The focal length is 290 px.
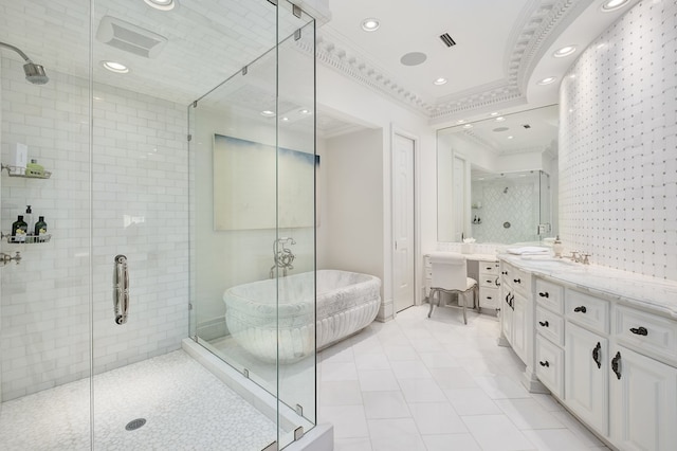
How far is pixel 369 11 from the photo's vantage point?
2439 millimetres

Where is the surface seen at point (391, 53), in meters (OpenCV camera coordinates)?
(0.57, -1.83, 3.09)

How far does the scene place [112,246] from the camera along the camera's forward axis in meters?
2.37

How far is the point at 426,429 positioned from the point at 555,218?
9.64 feet

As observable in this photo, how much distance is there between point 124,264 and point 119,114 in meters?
1.25

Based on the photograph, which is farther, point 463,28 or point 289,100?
point 463,28

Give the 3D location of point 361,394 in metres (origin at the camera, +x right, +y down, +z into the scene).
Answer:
(0.17, 1.27, 2.19)

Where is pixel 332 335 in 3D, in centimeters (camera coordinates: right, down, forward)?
(-6, 105, 278)

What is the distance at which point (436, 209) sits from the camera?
463 centimetres

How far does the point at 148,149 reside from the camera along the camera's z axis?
8.50ft

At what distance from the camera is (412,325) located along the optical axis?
3578mm

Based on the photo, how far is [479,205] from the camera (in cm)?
432

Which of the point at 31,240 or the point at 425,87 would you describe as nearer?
the point at 31,240

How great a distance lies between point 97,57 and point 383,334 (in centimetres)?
355

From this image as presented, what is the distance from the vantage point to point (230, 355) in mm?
2406

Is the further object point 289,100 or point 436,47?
point 436,47

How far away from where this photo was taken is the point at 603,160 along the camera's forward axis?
7.33 feet

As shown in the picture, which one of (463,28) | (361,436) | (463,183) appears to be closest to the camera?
(361,436)

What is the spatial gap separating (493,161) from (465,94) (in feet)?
3.38

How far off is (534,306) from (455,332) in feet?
4.40

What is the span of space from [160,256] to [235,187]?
93 centimetres

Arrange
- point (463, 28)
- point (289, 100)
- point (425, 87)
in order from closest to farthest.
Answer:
point (289, 100) < point (463, 28) < point (425, 87)

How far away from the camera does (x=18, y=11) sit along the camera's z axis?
1719 mm
